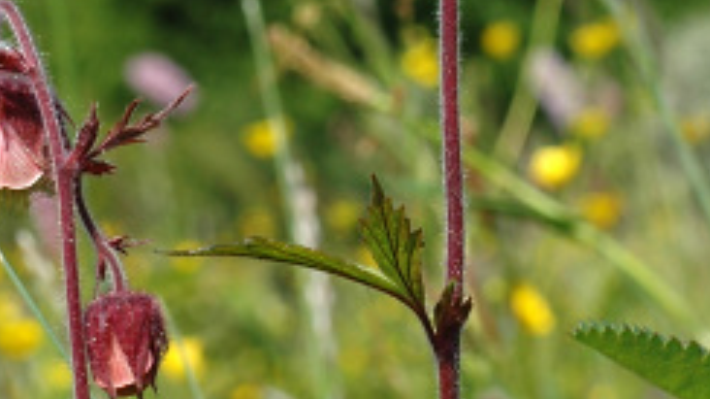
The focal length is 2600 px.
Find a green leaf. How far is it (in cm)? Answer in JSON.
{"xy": [301, 260], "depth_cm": 30.5}
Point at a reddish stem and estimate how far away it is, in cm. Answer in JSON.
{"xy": [449, 193], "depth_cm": 31.8}
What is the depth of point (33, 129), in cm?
33.4
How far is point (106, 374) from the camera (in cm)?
33.3
